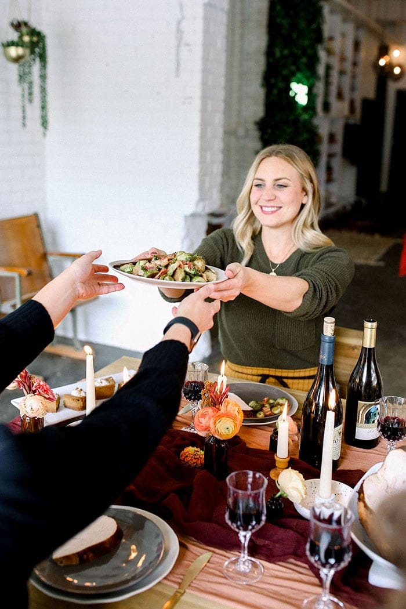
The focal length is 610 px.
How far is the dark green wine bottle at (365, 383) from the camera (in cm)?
153.4
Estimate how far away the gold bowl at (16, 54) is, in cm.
375.6
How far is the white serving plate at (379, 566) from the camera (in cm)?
102.5
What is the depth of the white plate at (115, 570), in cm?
97.8
